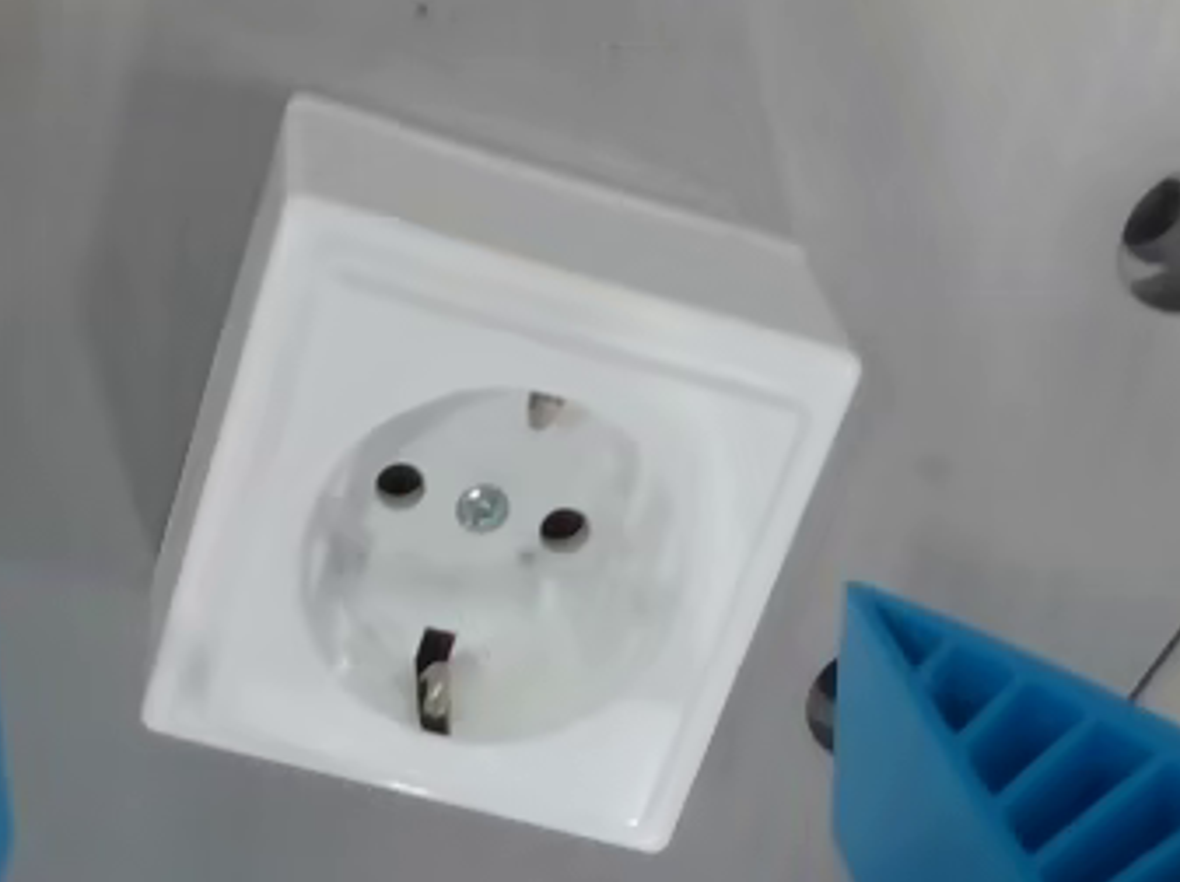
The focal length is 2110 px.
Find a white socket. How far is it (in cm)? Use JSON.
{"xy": [526, 407], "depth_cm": 22.6}
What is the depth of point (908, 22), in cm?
24.7
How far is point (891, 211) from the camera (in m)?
0.256
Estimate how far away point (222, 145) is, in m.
0.249
